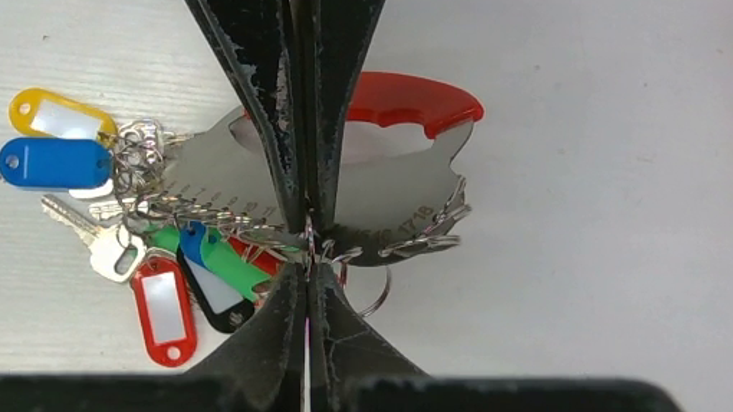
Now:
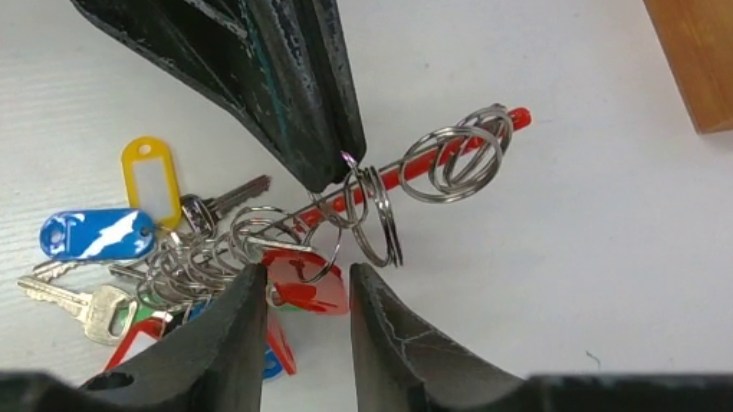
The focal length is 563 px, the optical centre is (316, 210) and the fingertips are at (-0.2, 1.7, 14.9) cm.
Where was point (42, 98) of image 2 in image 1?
[144, 5]
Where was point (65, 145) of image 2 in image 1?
[156, 59]
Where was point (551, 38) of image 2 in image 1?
[681, 69]
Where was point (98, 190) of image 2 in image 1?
[177, 112]
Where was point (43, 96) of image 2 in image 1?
[146, 4]
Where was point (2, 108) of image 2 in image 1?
[105, 6]
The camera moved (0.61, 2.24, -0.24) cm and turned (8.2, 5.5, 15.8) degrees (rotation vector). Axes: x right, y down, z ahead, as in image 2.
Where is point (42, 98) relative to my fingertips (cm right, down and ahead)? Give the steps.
Same point in image 1: (144, 5)
Lens distortion: small
With the camera's turn undone = (144, 5) rotated by (-8.2, -5.5, -15.8) degrees = (51, 147)
Disparity in y = 147 − 98 = 49 px
Pixels from centre = 147 − 210 = -63 px
Depth = (focal length × move down − pixels from centre × move ahead) / disparity = (563 × 2.24 − (-63) × (-0.24)) / 49 = (1261.12 − 15.12) / 49 = 1246 / 49 = 25.4 cm
Right of the camera = (x − centre x) × depth / focal length = (42 − 316) × 25.4 / 563 = -12.4 cm
Down from the camera = (y − centre y) × depth / focal length = (98 − 210) × 25.4 / 563 = -5.1 cm
From the fingertips = (right, down, depth) − fingertips = (-12.4, -5.1, 25.4) − (-0.2, 1.7, 14.9) = (-12.2, -6.8, 10.5) cm
If I closed now, would that point be between the fingertips? no
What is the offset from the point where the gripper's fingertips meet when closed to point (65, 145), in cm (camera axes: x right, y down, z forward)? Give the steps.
Same point in image 1: (156, 59)
Lens distortion: small
With the camera's turn undone = (156, 59) rotated by (-8.2, -5.5, -15.8) degrees = (76, 195)
Disparity in y = 195 − 145 = 50 px
Pixels from centre = 195 − 210 = -15 px
Depth = (focal length × move down − pixels from centre × move ahead) / disparity = (563 × 2.24 − (-15) × (-0.24)) / 50 = (1261.12 − 3.6) / 50 = 1257.52 / 50 = 25.2 cm
Right of the camera = (x − centre x) × depth / focal length = (65 − 316) × 25.2 / 563 = -11.2 cm
Down from the camera = (y − centre y) × depth / focal length = (145 − 210) × 25.2 / 563 = -2.9 cm
From the fingertips = (right, down, depth) − fingertips = (-11.2, -2.9, 25.2) − (-0.2, 1.7, 14.9) = (-11.0, -4.6, 10.3) cm
If I closed now, would that point be between the fingertips? no
